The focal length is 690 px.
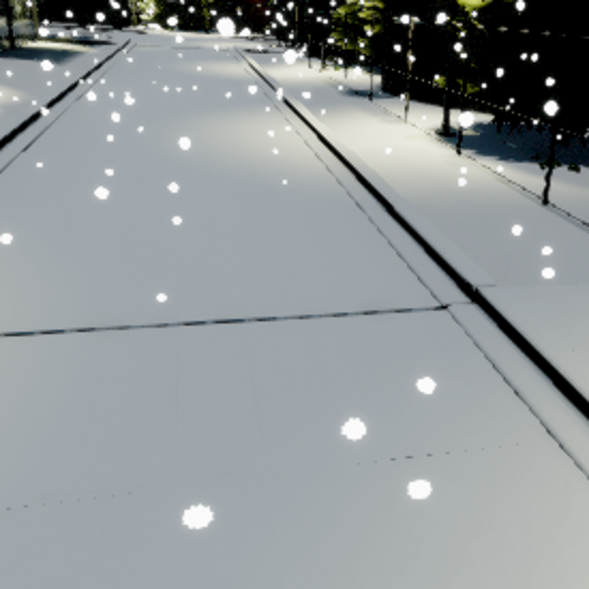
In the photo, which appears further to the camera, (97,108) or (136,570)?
(97,108)

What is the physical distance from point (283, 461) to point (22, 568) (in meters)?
1.91

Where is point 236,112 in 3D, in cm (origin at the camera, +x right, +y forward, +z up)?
(-167, 2427, 599)

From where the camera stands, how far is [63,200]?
1321 centimetres

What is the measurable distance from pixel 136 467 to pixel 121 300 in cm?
354

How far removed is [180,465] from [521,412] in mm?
3062

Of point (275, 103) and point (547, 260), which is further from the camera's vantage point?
point (275, 103)

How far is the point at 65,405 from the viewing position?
6552 millimetres

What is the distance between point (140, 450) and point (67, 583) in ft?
4.75

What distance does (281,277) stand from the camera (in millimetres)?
9581

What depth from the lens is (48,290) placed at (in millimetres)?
9183

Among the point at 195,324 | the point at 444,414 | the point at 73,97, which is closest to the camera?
the point at 444,414

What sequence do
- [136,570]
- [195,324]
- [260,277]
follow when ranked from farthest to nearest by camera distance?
[260,277]
[195,324]
[136,570]

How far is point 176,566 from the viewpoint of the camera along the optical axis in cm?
456

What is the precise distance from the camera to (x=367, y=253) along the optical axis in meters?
10.6

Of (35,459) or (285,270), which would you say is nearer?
(35,459)

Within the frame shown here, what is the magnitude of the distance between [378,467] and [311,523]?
83cm

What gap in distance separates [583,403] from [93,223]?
853cm

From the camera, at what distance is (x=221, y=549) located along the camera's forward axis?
468 centimetres

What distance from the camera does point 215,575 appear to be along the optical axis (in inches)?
176

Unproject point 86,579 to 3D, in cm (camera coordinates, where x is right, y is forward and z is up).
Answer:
(-125, 451, -180)

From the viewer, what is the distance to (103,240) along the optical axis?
11.0 meters

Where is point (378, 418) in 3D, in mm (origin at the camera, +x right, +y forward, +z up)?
(786, 6137, -1140)
